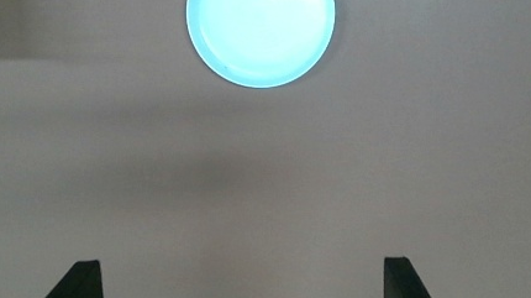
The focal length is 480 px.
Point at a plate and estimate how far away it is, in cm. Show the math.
Position in the image: (259, 1)
Edge pixels: (187, 12), (334, 12)
Size in the image = 334 − 187 = 147 px
True size ≈ 18.7 cm
Distance = focal length × true size / size in the image = 480 × 18.7 / 147 = 61.1 cm
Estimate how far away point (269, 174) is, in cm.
64.8
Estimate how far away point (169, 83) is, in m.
0.632
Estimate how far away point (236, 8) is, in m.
0.613
